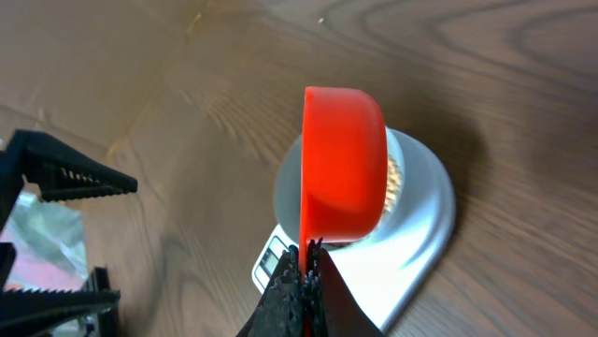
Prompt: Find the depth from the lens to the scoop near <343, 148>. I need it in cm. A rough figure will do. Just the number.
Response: 10

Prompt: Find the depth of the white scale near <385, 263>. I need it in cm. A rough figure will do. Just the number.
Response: 24

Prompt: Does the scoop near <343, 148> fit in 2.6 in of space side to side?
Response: Yes

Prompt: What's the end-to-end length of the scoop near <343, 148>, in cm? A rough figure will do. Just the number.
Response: 5

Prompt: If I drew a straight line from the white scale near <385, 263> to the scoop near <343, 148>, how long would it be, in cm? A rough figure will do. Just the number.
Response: 18

